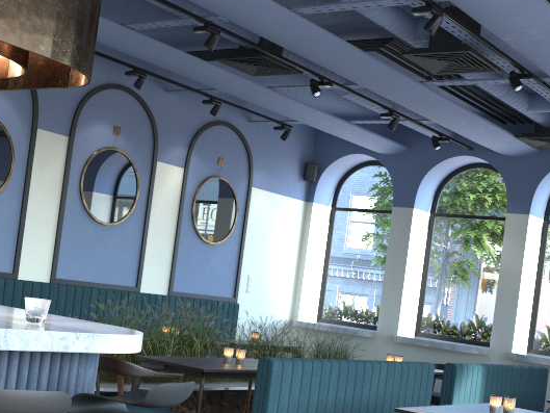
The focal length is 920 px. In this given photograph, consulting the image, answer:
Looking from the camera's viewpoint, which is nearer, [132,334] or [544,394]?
[132,334]

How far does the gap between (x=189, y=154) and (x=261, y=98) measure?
5.05 feet

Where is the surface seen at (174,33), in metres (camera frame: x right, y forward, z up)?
(-1.05, 9.85, 1.80)

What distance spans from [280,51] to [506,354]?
479cm

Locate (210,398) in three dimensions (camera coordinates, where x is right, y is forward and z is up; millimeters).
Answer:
(-560, 7893, -1665)

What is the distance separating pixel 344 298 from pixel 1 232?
18.3 ft

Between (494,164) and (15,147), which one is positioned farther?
(494,164)

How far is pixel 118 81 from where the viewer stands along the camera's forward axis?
1024 centimetres

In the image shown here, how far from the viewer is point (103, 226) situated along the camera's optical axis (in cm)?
1014

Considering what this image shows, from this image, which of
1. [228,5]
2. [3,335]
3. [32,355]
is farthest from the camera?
[228,5]

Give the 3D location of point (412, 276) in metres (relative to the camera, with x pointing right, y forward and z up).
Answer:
(1.83, 12.21, -0.93)

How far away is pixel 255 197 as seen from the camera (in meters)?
12.2

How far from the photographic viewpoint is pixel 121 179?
10.3 m

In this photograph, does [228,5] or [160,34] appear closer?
[228,5]

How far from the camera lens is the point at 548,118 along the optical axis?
10.2 m

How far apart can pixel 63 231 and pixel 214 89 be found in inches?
89.7

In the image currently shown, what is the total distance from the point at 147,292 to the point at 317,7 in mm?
4831

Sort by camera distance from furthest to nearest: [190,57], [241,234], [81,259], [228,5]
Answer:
[241,234] > [81,259] > [190,57] > [228,5]

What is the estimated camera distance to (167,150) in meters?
10.9

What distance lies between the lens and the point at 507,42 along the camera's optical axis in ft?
22.8

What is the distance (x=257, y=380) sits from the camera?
5667 mm

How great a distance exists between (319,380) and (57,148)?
4.72 meters

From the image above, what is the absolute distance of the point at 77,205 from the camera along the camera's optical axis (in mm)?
9842
